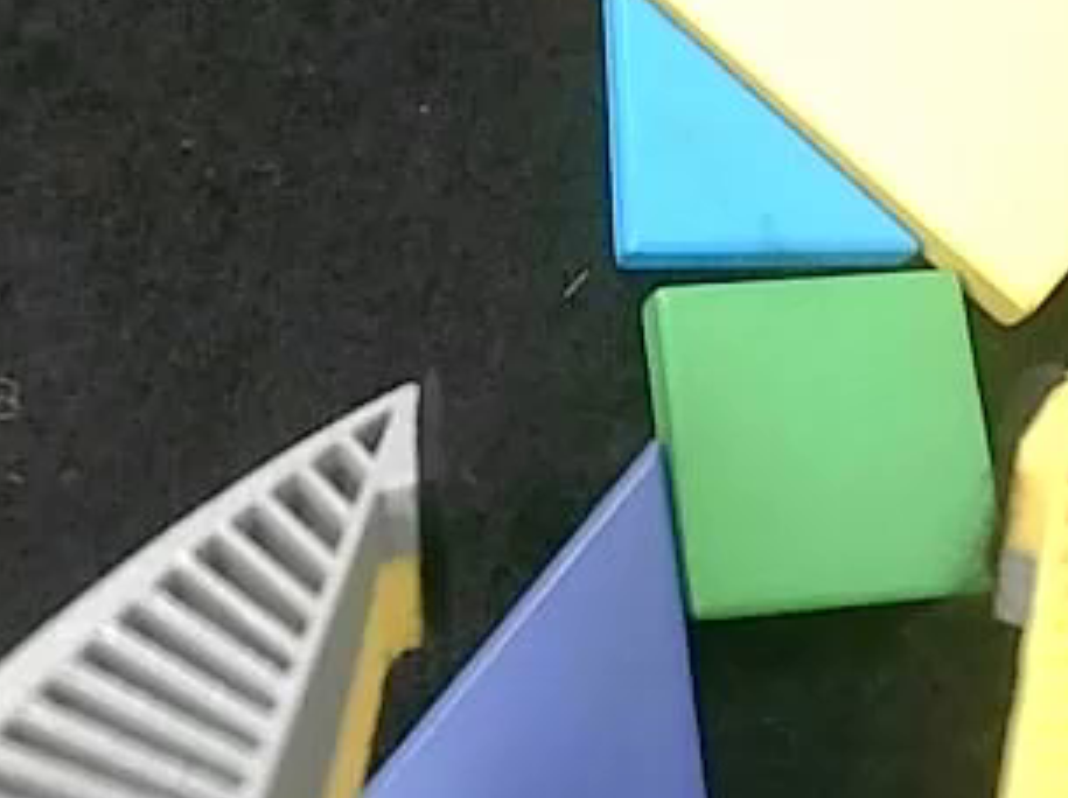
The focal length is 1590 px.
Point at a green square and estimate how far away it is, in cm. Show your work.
Location: (817, 446)
Opposite edges: (807, 276), (837, 607)
Size in the image = sqrt((837 - 807)^2 + (607 - 276)^2) = 332 px
True size ≈ 3.5 cm
Depth = focal length * true size / size in the image = 1590 * 3.5 / 332 = 16.8 cm
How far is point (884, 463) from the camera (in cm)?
17.2
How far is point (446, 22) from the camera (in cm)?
19.4
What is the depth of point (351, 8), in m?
0.193
